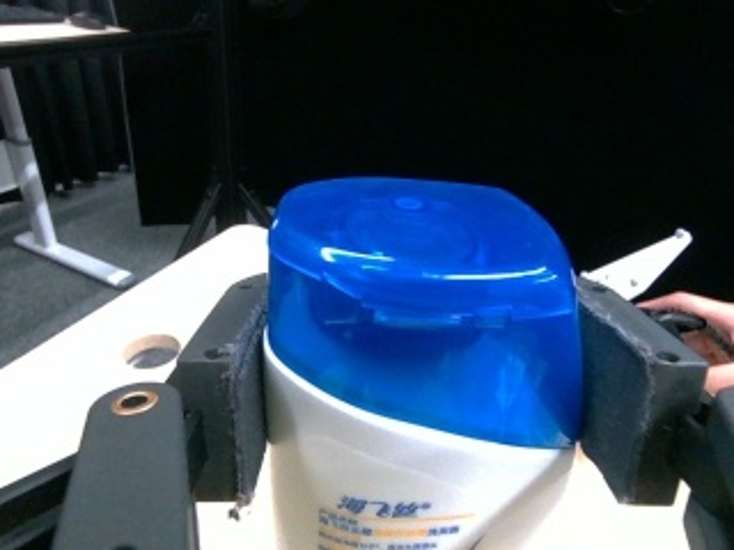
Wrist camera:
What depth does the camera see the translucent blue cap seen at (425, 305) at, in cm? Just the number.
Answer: 6.8
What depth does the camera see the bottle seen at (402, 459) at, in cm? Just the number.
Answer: 7.2
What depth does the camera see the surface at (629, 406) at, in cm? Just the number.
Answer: 7.4
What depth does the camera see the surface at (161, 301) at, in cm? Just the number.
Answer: 50.6
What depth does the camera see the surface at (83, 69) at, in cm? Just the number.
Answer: 196.6
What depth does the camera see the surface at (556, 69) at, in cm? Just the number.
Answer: 103.9
